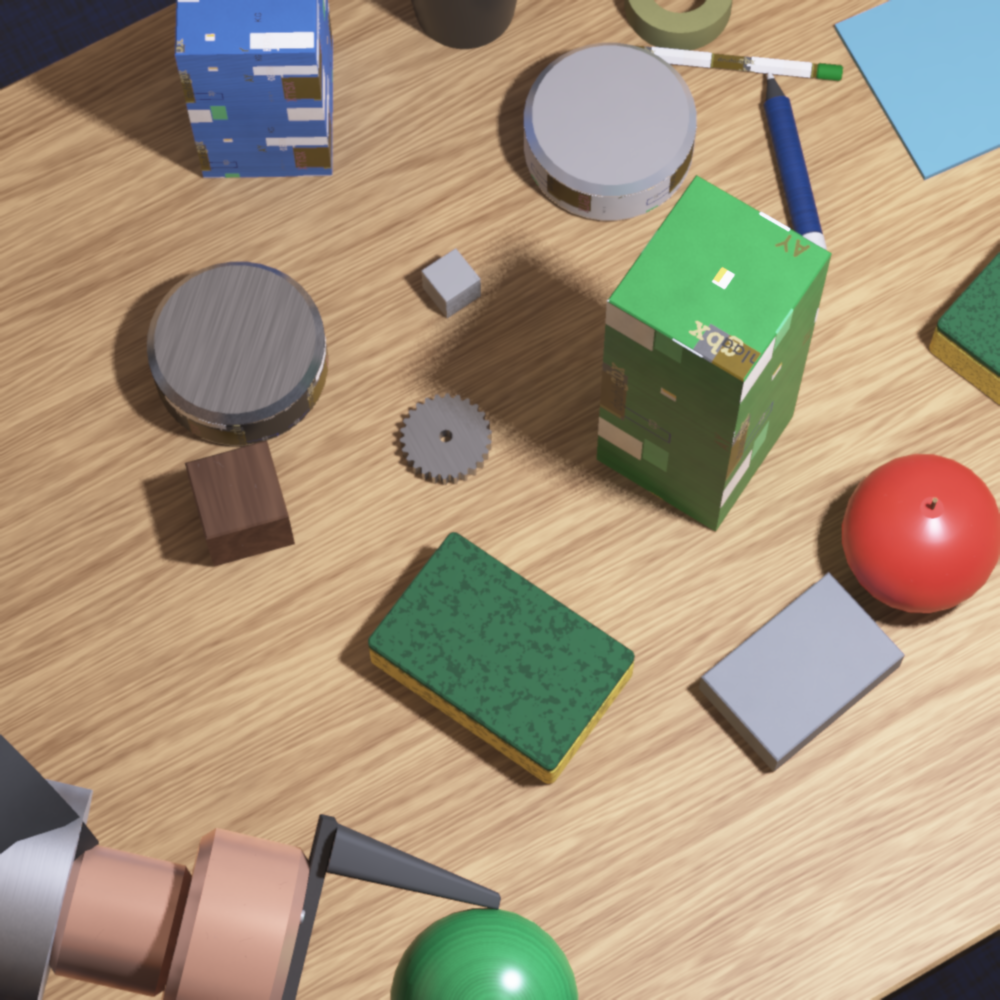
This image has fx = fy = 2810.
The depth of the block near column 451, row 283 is 1.36 meters.
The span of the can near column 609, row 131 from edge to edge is 0.08 meters.
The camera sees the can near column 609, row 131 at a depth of 1.38 meters.
